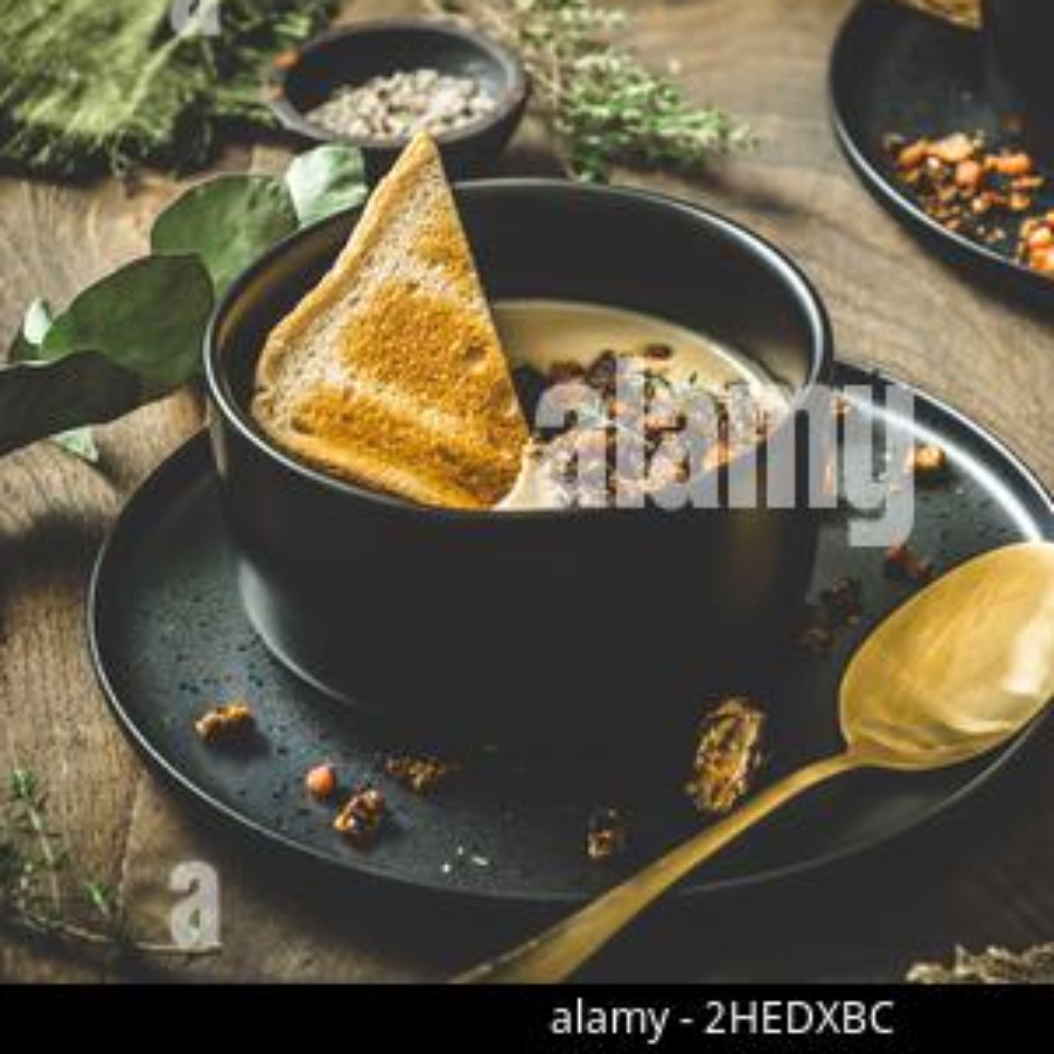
Operator: What's the depth to the brass spoon, in cm? Answer in JSON.
Robot: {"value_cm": 73.8}
Operator: What's the depth to the black soup bowl at 530,565, in cm? Answer in JSON.
Robot: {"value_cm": 70.5}
Operator: What's the depth to the toasted bread triangle at 397,355, in cm? Answer in JSON.
Robot: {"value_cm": 77.7}
Operator: What's the depth to the dried herb sprig at 586,75, in cm? Answer in JSON.
Robot: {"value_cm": 99.5}
